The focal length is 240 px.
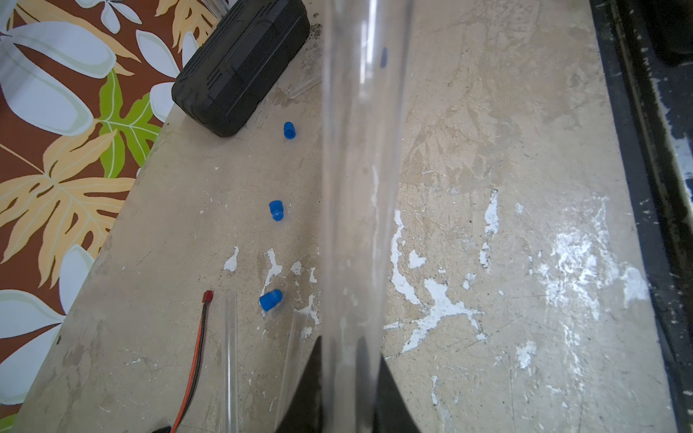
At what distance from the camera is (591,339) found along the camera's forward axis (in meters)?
0.165

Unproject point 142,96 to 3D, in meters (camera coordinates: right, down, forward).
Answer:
(-0.422, -0.228, 0.504)

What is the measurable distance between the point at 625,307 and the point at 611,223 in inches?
2.24

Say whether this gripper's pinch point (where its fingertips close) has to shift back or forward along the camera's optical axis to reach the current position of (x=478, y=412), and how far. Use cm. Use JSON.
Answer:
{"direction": "forward", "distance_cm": 7.7}

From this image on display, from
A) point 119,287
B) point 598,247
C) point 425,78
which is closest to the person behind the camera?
point 598,247

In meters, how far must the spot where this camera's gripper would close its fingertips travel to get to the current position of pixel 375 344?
0.127

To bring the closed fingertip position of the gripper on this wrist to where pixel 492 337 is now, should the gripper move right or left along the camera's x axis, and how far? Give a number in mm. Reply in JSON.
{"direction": "right", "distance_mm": 112}

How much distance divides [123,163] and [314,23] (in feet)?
1.469

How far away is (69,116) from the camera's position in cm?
41.0

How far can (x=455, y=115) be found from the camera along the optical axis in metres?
0.265

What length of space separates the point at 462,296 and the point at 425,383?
70 millimetres

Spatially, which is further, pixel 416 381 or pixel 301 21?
pixel 301 21

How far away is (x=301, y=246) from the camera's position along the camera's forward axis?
0.909ft

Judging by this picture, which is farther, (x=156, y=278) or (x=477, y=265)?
(x=156, y=278)

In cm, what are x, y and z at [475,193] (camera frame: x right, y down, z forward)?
(12.2, -1.7, 22.8)

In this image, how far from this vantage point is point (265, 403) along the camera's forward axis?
9.02 inches

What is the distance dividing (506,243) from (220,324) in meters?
0.305

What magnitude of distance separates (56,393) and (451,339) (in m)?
0.533

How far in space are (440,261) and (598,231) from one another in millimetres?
115

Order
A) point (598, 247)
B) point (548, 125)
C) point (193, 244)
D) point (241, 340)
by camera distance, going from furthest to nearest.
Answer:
point (193, 244)
point (241, 340)
point (548, 125)
point (598, 247)

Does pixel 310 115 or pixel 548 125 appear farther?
pixel 310 115

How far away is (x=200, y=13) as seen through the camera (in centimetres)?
61.3

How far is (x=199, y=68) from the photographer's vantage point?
39.2cm

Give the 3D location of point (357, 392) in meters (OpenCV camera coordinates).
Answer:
(0.004, 0.049, 0.071)

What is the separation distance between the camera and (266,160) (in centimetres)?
35.3

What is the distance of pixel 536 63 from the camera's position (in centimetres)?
25.2

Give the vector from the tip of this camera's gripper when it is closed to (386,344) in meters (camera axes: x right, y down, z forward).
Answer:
(0.035, 0.056, 0.115)
